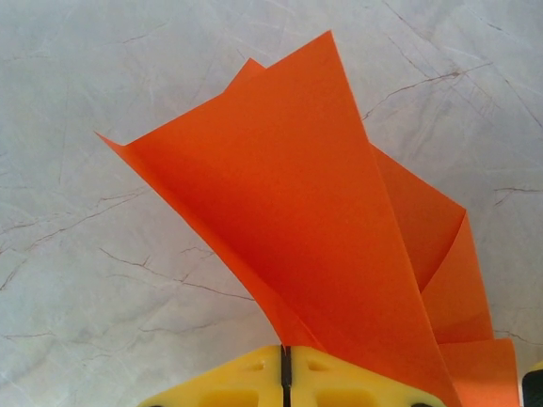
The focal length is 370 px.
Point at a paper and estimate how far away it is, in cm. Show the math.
Pixel: (355, 256)
Opposite edges: (262, 308), (413, 175)
Size in pixels = √((413 - 262)² + (308 - 175)²) = 201 px
Physical size ≈ 7.1 cm
Depth = focal length · physical size / size in pixels = 370 · 7.1 / 201 = 13.1 cm
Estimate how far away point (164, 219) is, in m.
0.128
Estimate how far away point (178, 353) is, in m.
0.126
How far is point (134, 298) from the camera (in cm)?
12.7
